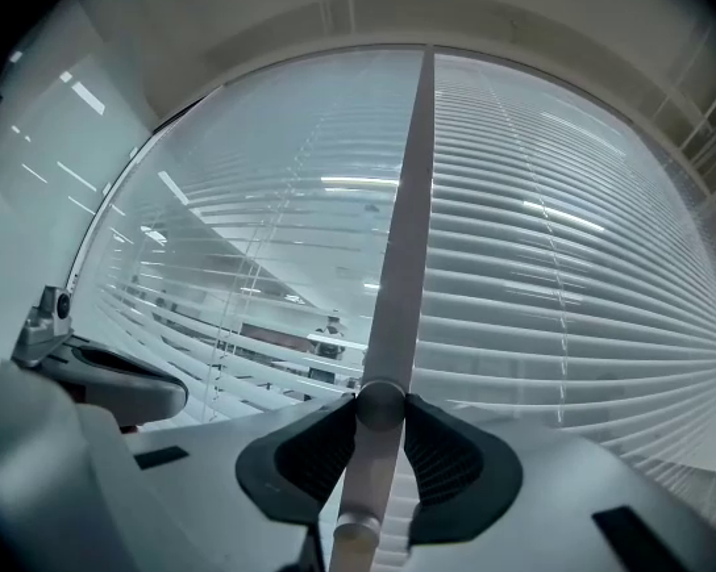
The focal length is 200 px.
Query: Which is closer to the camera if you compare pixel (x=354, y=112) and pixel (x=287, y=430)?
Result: Pixel (x=287, y=430).
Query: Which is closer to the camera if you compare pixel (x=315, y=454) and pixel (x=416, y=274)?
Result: Pixel (x=315, y=454).
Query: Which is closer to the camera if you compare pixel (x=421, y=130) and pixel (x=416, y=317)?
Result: Pixel (x=416, y=317).
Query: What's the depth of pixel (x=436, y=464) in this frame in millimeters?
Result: 66 mm.
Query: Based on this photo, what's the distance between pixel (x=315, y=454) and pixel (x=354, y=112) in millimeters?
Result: 419 mm.
